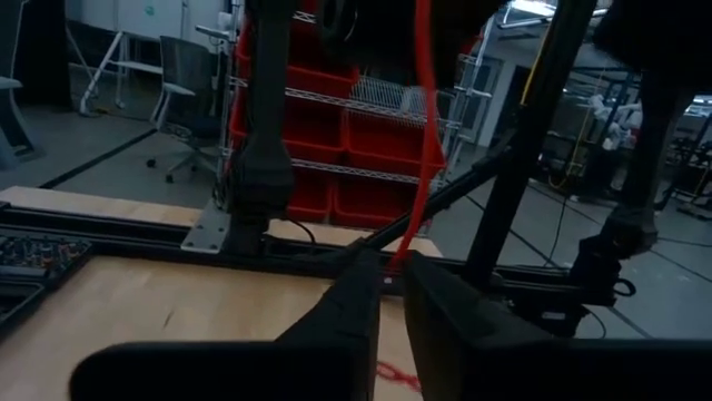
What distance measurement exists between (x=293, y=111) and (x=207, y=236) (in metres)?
1.517

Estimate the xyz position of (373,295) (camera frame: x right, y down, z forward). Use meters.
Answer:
(0.003, 0.019, 0.075)

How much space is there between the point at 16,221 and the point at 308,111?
1591mm

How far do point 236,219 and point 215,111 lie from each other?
2800 mm

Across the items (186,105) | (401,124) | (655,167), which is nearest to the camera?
(655,167)

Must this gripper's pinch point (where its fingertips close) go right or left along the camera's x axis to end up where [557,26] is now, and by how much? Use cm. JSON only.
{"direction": "right", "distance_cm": 23.9}

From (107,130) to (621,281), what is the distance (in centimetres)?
429.1

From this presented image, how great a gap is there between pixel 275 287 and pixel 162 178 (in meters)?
2.694

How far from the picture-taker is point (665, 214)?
5.048m

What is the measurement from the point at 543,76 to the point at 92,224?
64.5cm

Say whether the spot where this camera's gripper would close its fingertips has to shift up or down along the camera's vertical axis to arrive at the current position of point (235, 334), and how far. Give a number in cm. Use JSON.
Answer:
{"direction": "down", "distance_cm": 12.3}

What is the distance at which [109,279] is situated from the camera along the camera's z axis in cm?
42.8

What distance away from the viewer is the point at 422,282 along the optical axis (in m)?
0.082

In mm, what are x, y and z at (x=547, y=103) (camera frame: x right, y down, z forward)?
(248, -132, 468)

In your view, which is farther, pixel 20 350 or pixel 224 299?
pixel 224 299

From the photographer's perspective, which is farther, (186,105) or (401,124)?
(186,105)

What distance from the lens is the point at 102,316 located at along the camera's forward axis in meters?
0.371

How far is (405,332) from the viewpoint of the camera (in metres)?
0.456

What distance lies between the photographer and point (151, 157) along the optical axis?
3.100 metres

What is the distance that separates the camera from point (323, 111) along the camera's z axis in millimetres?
2003

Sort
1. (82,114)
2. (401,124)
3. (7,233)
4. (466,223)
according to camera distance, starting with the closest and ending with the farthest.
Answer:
(7,233) → (401,124) → (466,223) → (82,114)

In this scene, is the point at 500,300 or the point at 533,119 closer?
the point at 533,119

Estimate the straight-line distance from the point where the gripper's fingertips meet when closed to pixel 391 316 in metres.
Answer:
0.394

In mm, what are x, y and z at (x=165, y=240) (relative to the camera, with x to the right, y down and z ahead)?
(-279, 53, 517)

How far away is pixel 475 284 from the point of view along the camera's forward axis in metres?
0.576

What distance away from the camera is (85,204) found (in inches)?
22.67

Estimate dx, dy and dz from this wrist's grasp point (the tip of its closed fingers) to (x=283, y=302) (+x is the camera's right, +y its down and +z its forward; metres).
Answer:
(-0.106, 0.107, 0.348)
